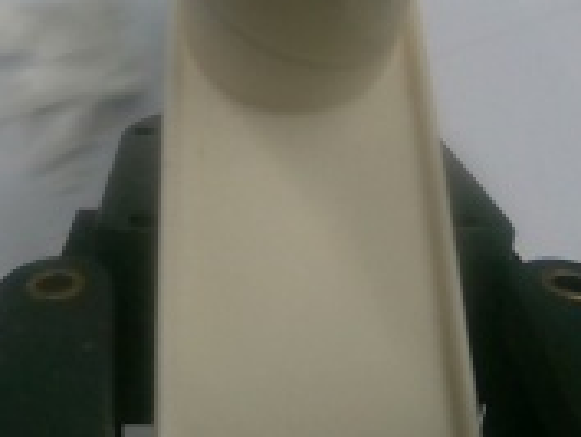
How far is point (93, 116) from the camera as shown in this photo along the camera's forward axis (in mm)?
145

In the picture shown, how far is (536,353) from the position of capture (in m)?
0.069

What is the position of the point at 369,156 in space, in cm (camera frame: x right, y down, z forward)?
(0.9, -0.8, 8.7)

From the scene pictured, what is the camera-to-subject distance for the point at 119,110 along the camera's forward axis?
149 millimetres

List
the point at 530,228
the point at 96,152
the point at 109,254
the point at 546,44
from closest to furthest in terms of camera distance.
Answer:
the point at 109,254 → the point at 96,152 → the point at 530,228 → the point at 546,44

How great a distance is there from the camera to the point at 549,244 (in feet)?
0.593

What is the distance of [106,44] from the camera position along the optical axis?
0.153 m

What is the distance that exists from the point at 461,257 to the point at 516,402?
0.66 inches

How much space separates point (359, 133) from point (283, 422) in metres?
0.036

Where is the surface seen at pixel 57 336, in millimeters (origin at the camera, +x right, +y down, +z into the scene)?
(-22, 11, 65)

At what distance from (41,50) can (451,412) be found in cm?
11.5

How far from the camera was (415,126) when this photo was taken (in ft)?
0.294

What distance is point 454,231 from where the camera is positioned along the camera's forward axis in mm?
83

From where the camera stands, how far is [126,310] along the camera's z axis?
78mm

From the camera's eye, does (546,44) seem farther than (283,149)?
Yes

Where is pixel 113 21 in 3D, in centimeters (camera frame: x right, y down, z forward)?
(-4.0, -4.5, 15.7)

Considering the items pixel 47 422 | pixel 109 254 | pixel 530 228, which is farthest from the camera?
pixel 530 228

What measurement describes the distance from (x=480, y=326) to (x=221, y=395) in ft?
0.096

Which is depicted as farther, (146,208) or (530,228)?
(530,228)

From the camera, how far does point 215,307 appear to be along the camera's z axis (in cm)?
7.5

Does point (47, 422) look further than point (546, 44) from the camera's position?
No
